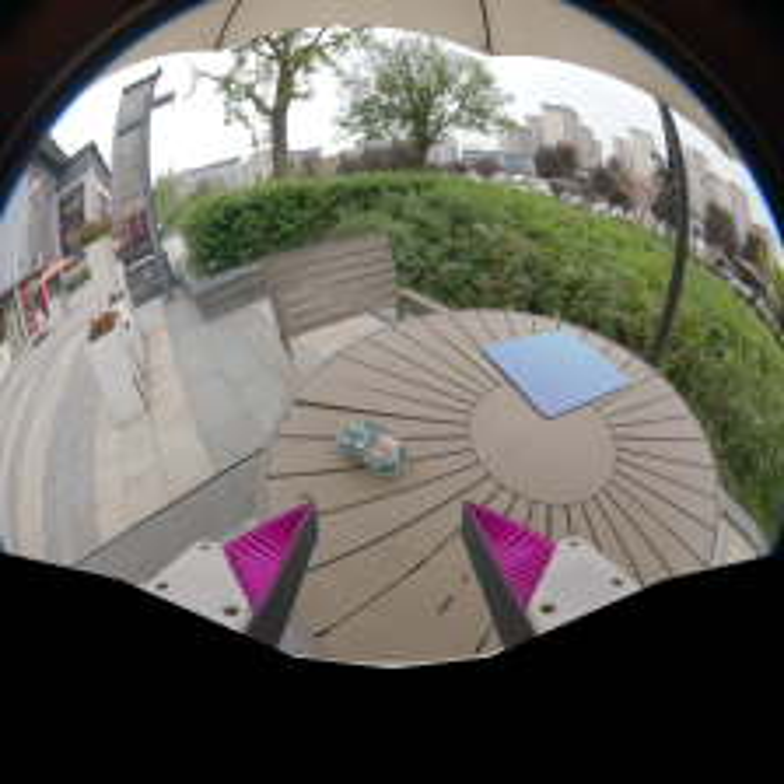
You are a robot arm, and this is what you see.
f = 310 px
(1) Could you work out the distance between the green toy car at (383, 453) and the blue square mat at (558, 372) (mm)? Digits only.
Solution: 364
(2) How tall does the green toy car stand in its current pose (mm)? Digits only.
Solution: 29
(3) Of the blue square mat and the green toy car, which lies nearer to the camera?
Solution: green toy car
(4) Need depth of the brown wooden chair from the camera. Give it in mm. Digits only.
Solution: 995
